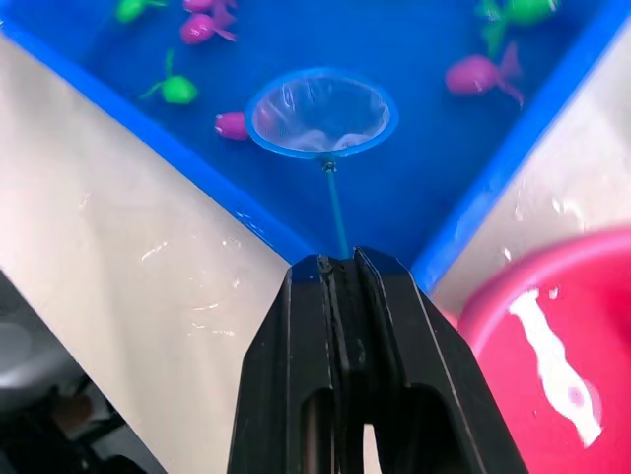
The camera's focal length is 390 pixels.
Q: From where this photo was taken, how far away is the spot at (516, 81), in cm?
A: It's roughly 19.4 cm from the lens.
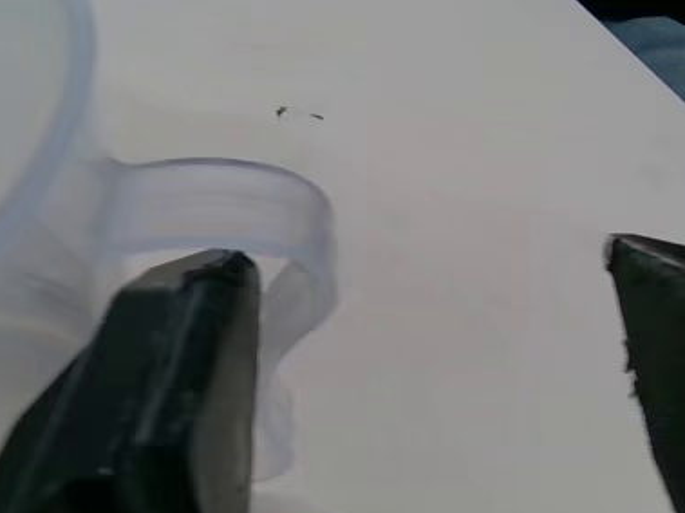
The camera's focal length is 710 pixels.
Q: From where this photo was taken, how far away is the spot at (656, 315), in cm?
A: It's roughly 8.2 cm from the lens.
